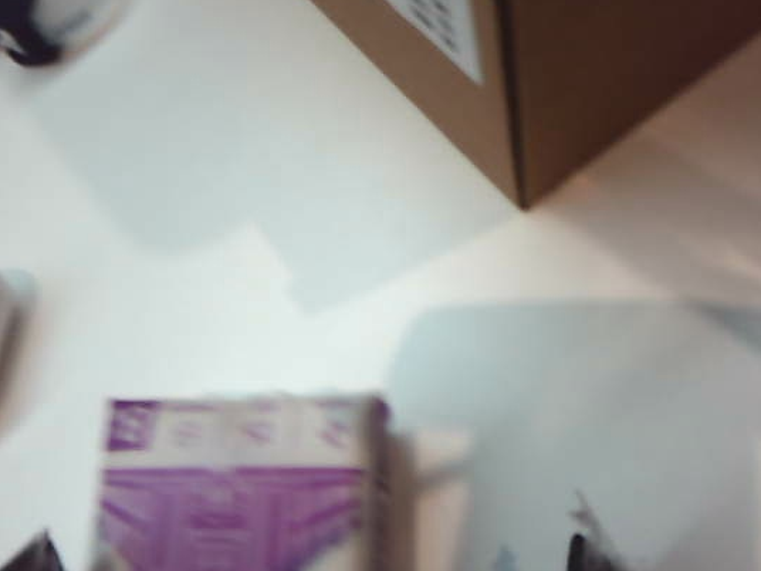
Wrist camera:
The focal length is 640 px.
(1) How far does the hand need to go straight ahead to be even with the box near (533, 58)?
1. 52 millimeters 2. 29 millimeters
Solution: 1
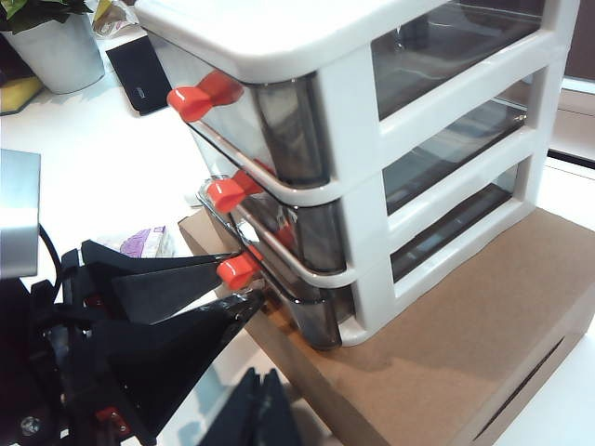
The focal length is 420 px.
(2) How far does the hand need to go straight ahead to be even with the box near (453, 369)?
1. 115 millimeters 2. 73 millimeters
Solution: 2
